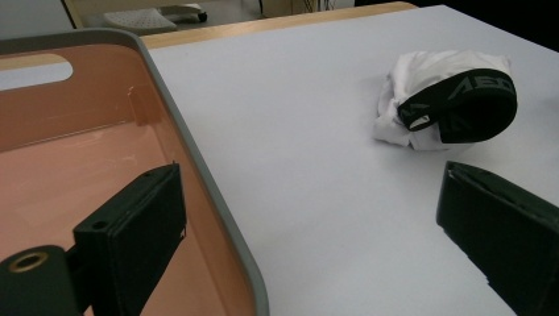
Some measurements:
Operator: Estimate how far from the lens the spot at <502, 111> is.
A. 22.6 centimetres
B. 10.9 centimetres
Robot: A
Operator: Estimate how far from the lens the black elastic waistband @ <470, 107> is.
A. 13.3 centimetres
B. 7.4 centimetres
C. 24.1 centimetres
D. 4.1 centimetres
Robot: C
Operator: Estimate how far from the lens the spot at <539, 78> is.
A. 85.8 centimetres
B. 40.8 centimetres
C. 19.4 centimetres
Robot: B
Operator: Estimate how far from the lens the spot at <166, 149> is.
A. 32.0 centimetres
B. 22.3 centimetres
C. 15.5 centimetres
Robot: B
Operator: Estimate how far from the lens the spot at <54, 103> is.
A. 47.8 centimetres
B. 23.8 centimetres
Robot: B
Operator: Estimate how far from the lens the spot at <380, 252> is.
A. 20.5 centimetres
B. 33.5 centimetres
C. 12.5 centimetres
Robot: A
